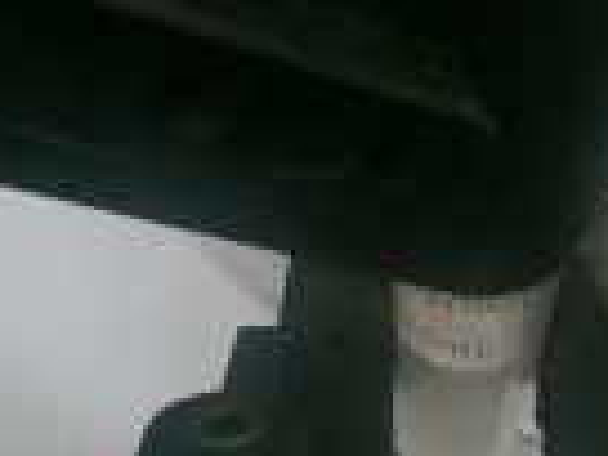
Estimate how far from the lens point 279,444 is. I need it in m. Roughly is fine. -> roughly 0.08 m
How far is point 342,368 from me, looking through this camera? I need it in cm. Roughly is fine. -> roughly 8 cm
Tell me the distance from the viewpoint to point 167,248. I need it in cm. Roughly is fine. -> roughly 26 cm
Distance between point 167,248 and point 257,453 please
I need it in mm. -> roughly 181 mm
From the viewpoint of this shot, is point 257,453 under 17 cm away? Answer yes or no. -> yes
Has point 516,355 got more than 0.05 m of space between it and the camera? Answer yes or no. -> yes
